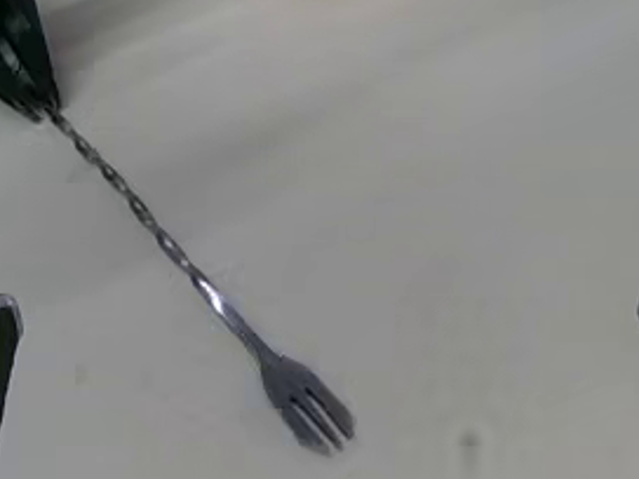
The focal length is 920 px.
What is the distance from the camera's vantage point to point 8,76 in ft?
1.085

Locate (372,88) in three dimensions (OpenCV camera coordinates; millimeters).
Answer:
(18, -52, 322)

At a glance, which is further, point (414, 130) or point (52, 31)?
point (52, 31)

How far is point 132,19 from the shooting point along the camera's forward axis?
374 millimetres

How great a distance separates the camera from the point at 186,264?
27.5 cm

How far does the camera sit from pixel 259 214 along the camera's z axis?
11.25 inches

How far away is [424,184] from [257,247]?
55 mm

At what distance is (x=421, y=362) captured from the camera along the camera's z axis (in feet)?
0.792

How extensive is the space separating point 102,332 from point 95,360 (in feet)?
0.033

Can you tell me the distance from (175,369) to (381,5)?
17.8cm

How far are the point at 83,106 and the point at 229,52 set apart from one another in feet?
0.192

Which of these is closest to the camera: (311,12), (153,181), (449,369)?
(449,369)

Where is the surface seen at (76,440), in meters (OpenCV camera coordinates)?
(-0.064, 0.053, 0.237)

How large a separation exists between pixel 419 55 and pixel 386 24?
24mm

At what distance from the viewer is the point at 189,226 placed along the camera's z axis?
0.940 ft

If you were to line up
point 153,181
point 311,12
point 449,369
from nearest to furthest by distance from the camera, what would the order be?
point 449,369 → point 153,181 → point 311,12

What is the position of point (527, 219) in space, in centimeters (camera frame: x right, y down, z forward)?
(5.9, -0.6, 27.0)

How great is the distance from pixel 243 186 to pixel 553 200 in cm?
9.5

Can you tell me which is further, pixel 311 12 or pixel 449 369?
pixel 311 12

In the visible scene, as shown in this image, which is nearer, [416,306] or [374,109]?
[416,306]

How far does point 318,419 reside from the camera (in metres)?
0.233

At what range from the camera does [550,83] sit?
1.019ft

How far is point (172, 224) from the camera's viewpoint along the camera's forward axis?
11.32 inches
